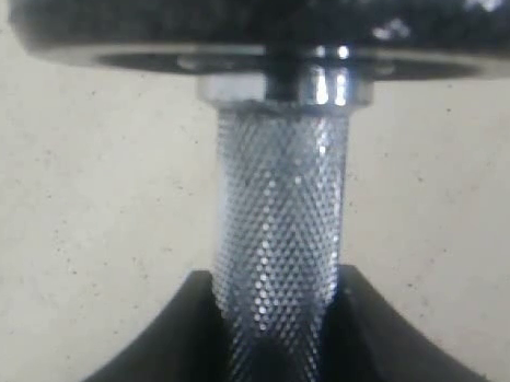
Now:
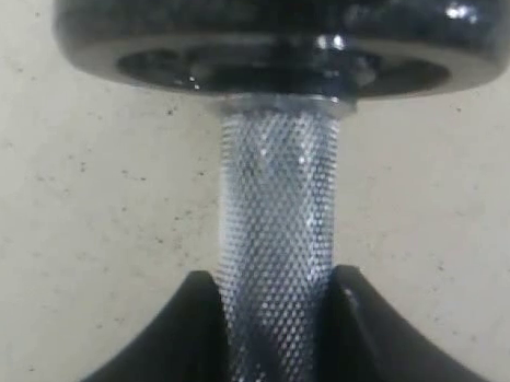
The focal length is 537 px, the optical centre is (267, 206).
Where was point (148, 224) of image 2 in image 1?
hidden
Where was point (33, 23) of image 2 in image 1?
[192, 150]
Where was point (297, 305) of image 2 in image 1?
moved
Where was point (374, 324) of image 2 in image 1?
on the gripper
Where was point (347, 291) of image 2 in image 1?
on the gripper
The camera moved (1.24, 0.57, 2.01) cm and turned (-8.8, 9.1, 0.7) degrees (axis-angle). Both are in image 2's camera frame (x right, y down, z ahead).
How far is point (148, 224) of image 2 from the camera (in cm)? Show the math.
Match in image 1: hidden, so can't triangulate
Estimated depth ≈ 16.5 cm
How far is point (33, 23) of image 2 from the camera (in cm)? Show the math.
Match in image 1: (192, 150)
Lens distortion: small
With the camera's turn undone = (192, 150) rotated by (8.8, -9.1, -0.7) degrees = (97, 62)
Disparity in x = 97 − 33 = 64 px
Pixels from centre = 97 − 267 = -170 px
Depth = (focal length × move right − pixels from centre × move ahead) ÷ disparity = (537 × 1.24 − (-170) × 2.01) ÷ 64 = (665.88 − (-341.7)) ÷ 64 = 1007.58 ÷ 64 = 15.7 cm
